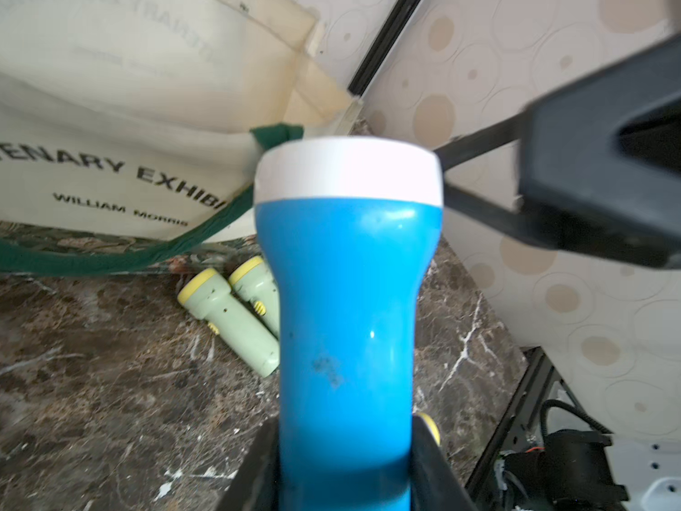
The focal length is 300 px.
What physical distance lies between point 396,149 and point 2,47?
13.83 inches

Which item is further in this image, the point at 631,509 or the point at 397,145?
the point at 631,509

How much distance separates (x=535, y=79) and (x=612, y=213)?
65.7 cm

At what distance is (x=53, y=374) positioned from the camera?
0.249m

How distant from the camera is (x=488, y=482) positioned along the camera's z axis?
1.356ft

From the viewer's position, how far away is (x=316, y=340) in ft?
0.229

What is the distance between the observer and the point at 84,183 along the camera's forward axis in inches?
7.74

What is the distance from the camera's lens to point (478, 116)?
0.643 m

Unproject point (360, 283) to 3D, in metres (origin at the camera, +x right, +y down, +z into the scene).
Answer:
(0.005, 0.006, 0.068)

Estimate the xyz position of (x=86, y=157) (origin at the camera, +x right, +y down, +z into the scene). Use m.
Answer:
(-0.148, -0.053, 0.178)

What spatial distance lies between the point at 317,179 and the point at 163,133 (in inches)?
5.24

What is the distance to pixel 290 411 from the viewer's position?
0.073 meters

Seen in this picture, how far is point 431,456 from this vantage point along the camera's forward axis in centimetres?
7.4

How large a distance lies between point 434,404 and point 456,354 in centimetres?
10.6

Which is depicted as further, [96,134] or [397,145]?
[96,134]

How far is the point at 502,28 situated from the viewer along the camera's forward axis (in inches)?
22.75

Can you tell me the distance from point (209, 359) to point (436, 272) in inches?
17.00

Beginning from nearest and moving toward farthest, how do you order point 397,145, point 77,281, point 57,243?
point 397,145 → point 57,243 → point 77,281

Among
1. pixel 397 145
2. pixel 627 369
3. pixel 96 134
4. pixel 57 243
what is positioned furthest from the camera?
pixel 627 369

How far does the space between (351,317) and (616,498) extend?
0.428 metres

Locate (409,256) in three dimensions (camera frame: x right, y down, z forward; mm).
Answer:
(16, 0, 72)

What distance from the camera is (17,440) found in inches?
8.73

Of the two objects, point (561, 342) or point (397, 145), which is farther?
point (561, 342)
